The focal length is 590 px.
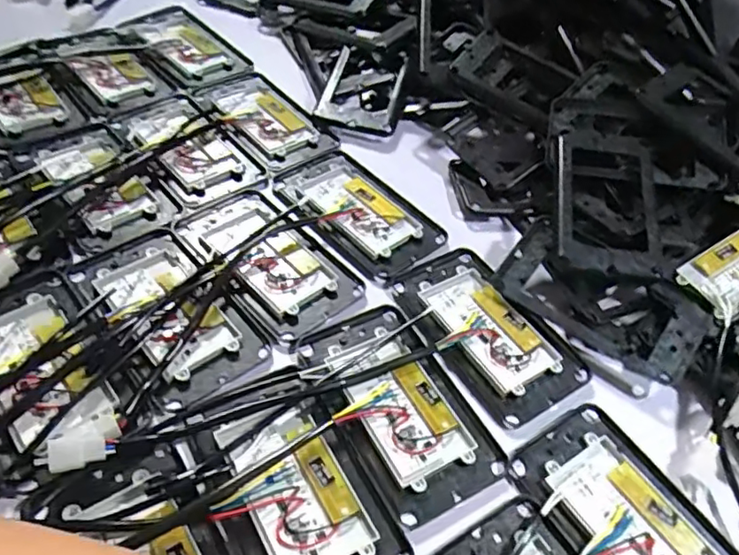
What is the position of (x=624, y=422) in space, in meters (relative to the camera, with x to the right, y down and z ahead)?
(0.186, 0.106, 0.423)

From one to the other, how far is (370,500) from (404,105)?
43.6cm

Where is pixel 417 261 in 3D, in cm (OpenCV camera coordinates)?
(4.1, -1.3, 50.2)

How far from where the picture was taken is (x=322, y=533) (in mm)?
342

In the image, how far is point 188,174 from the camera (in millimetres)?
539

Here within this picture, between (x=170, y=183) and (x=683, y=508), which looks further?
(x=170, y=183)

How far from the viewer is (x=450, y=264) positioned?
19.92 inches

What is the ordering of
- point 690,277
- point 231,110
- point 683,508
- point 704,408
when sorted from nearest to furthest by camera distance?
point 683,508 < point 704,408 < point 690,277 < point 231,110

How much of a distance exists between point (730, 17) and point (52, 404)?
0.78m

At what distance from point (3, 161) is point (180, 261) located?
0.20 m

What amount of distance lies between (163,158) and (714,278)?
19.33 inches

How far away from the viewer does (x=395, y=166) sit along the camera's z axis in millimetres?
595

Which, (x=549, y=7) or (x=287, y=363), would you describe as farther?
(x=549, y=7)

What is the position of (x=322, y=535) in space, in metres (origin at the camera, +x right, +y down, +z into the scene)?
(-0.028, 0.152, 0.342)

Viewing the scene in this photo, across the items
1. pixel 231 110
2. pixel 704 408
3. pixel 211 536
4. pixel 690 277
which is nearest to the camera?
pixel 211 536

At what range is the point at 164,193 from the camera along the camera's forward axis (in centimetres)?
52.4

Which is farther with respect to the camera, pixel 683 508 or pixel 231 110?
pixel 231 110

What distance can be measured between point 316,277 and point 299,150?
0.17 meters

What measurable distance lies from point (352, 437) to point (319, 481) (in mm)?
37

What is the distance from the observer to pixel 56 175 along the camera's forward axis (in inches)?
20.16

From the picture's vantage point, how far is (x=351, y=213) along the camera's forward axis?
0.53 meters

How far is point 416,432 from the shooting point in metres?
0.39

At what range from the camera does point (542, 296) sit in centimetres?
50.2
